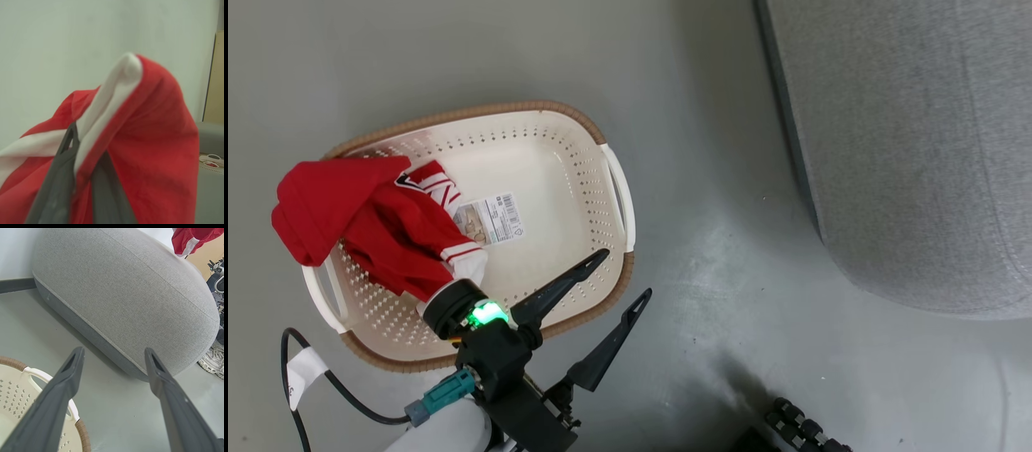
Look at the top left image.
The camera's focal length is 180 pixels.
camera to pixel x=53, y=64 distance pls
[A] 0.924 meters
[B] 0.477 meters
[B] 0.477 meters
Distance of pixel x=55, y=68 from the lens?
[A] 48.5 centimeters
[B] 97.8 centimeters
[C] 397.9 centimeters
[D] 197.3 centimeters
[A] 48.5 centimeters
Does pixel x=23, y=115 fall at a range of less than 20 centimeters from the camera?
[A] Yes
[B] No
[B] No
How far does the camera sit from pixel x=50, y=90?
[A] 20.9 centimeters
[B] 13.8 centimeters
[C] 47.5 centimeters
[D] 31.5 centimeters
[C] 47.5 centimeters
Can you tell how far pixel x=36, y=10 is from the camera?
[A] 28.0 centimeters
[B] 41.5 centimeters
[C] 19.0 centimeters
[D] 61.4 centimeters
[B] 41.5 centimeters
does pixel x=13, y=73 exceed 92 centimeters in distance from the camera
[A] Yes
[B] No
[B] No
